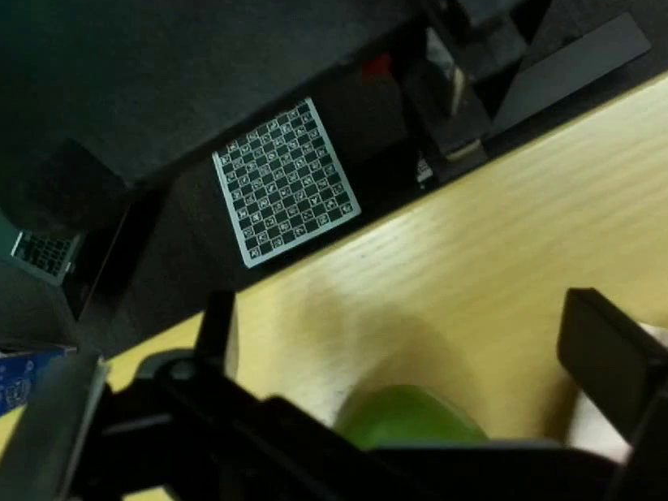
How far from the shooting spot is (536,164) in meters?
0.26

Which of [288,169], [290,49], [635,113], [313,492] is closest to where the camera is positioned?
[313,492]

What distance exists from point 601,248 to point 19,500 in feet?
0.77

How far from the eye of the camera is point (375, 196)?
100.7 cm

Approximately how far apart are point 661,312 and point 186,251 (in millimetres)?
927

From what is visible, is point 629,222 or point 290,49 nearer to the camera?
point 290,49

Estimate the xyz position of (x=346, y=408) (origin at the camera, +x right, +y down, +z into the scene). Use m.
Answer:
(0.005, 0.070, 0.264)

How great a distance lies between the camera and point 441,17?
0.15 meters

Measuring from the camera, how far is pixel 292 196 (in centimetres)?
101.3

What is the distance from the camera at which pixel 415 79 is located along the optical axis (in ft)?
0.74

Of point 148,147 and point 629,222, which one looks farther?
point 629,222

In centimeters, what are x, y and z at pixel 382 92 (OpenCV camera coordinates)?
(8.3, -27.4, 103.5)

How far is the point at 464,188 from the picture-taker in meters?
0.26

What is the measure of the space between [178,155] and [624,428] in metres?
0.15

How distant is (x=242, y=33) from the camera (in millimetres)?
193

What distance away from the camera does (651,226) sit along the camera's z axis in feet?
0.83

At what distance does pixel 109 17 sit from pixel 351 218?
2.629 feet
